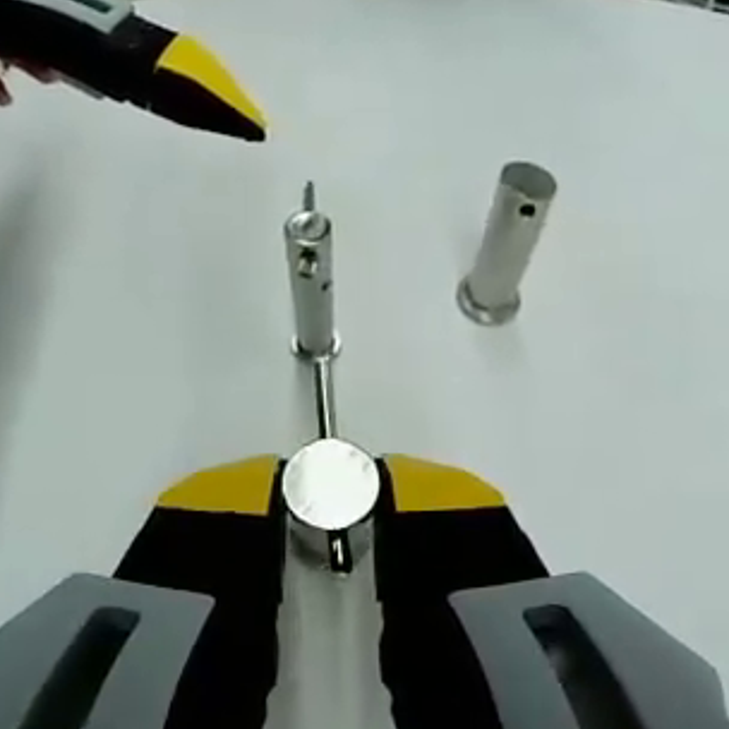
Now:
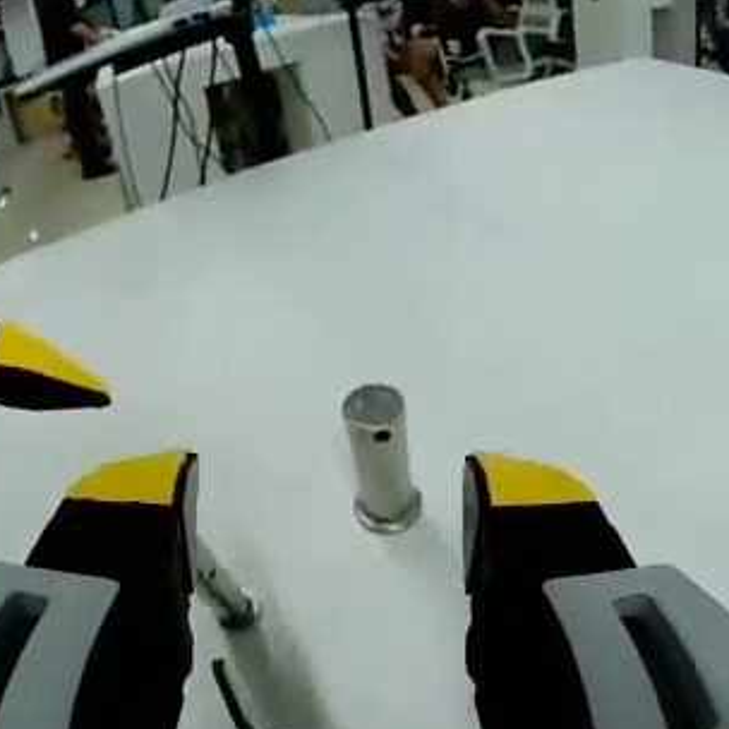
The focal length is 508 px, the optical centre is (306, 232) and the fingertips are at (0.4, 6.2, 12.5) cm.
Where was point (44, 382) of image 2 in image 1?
[206, 98]
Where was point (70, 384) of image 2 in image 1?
[232, 109]
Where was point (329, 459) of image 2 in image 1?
[446, 240]
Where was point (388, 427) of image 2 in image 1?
[536, 204]
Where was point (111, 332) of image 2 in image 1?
[264, 77]
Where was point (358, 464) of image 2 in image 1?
[487, 236]
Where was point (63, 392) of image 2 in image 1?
[221, 114]
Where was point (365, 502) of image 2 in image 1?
[471, 284]
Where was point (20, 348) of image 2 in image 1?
[193, 60]
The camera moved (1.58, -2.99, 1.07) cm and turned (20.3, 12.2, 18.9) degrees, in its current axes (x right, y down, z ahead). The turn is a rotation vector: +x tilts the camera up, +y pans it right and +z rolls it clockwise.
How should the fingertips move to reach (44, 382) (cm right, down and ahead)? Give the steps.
In image 1: (206, 98)
Lens distortion: too large to triangulate
Estimated depth ≈ 14.6 cm
Right of the camera ≈ -8.7 cm
Down from the camera ≈ 4.9 cm
Offset = (right, down, depth) - fingertips = (-8.7, 4.9, 14.6) - (0.4, 6.2, 12.5) = (-9.1, -1.3, 2.1) cm
Between the fingers? no
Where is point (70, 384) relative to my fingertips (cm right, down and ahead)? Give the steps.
In image 1: (232, 109)
Lens distortion: too large to triangulate
Estimated depth ≈ 15.0 cm
Right of the camera ≈ -7.8 cm
Down from the camera ≈ 5.1 cm
Offset = (right, down, depth) - fingertips = (-7.8, 5.1, 15.0) - (0.4, 6.2, 12.5) = (-8.2, -1.1, 2.5) cm
Between the fingers? no
